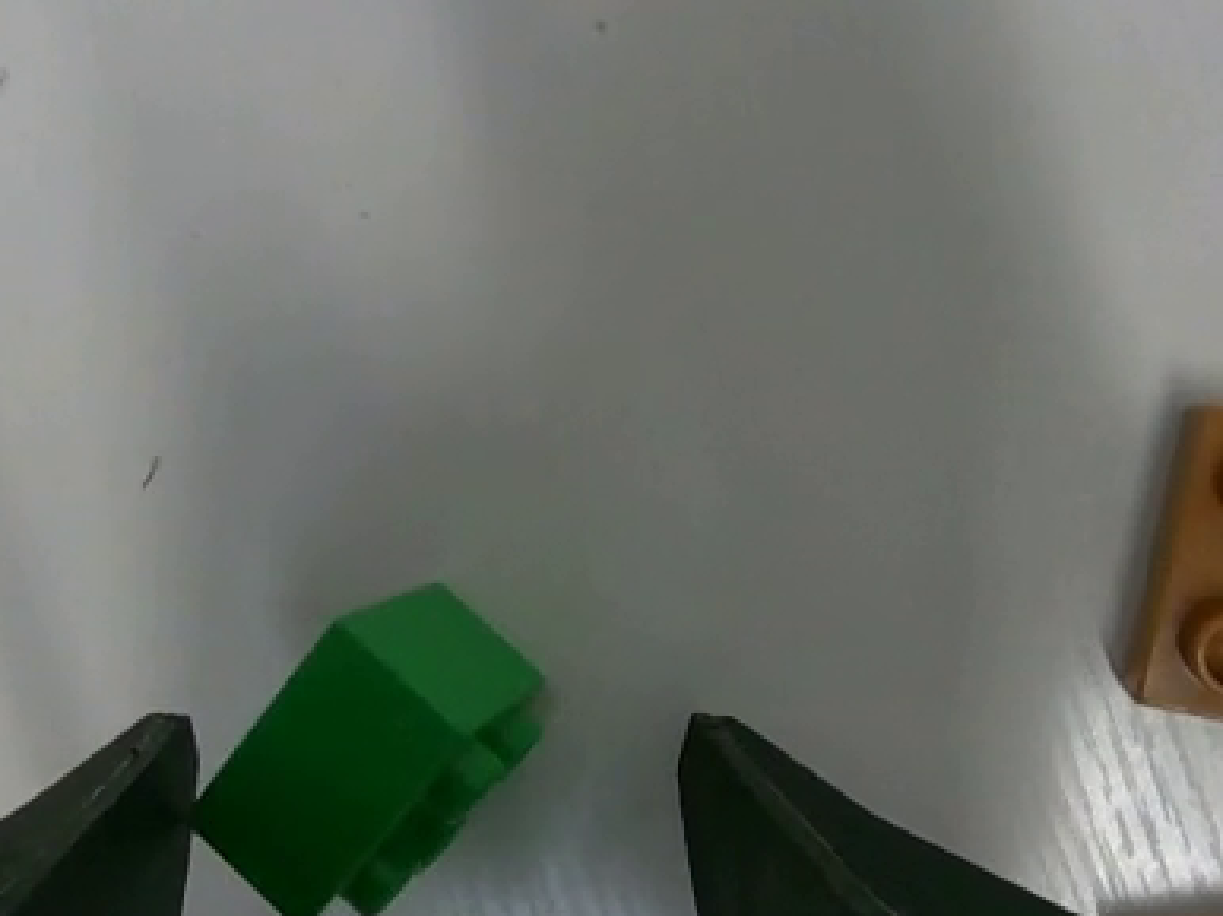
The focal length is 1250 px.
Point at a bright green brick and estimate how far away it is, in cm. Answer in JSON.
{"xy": [397, 721], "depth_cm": 13.2}
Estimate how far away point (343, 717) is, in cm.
13.4
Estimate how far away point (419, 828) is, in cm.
13.9
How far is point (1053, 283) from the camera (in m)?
0.134
